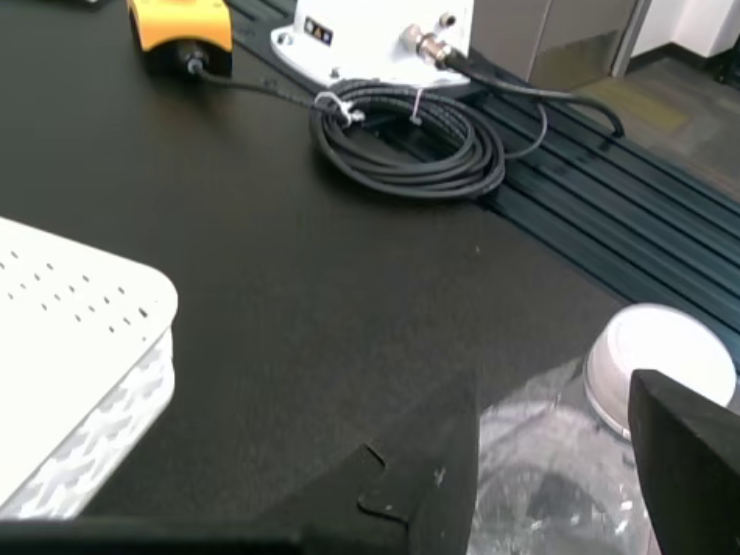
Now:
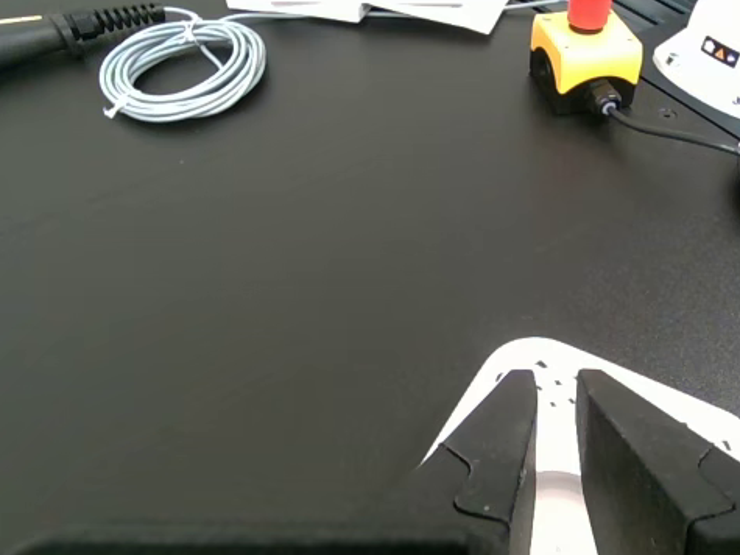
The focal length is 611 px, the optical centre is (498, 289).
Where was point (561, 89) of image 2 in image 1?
[145, 46]
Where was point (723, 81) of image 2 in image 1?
[322, 58]
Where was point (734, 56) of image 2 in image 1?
[329, 35]
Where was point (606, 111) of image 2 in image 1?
[192, 69]
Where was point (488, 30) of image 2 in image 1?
out of view
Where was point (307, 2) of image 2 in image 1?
out of view
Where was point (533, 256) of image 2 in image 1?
[63, 182]
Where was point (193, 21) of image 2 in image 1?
out of view
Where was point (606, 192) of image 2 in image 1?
[174, 136]
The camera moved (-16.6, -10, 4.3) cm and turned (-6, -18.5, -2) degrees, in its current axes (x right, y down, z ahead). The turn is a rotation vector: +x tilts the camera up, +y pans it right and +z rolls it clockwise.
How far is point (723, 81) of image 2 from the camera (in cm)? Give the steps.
Match in image 1: (322, 58)
Lens distortion: small
Corrected for the turn = (322, 58) rotated by (6, 18.5, 2) degrees = (530, -11)
Parallax in x = 530 - 723 = -193 px
Pixels from centre = 530 - 498 = 32 px
Depth = (focal length × move right - pixels from centre × move ahead) / parallax = (611 × (-16.6) - 32 × 4.3) / (-193) = (-10142.6 - 137.6) / (-193) = -10280.2 / (-193) = 53.3 cm
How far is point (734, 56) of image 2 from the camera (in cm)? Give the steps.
Match in image 1: (329, 35)
Lens distortion: small
Corrected for the turn = (329, 35) rotated by (6, 18.5, 2) degrees = (537, -36)
Parallax in x = 537 - 734 = -197 px
Pixels from centre = 537 - 498 = 39 px
Depth = (focal length × move right - pixels from centre × move ahead) / parallax = (611 × (-16.6) - 39 × 4.3) / (-197) = (-10142.6 - 167.7) / (-197) = -10310.3 / (-197) = 52.3 cm
